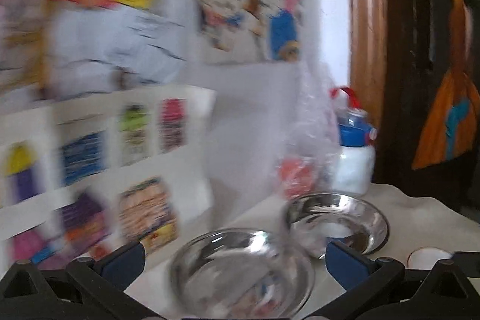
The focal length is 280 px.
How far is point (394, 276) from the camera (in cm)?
7.7
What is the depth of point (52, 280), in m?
0.08
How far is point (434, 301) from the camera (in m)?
0.06
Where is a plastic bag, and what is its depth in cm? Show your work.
Position in the image: (312, 146)
Edges: (299, 196), (324, 88)
Size in the image = √((324 − 299)² + (196 − 88)²) = 111 px
Real size ≈ 17.9 cm
Distance = focal length × real size / size in the image = 280 × 17.9 / 111 = 45.2 cm
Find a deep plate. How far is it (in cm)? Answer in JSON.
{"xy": [231, 273], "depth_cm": 32.0}
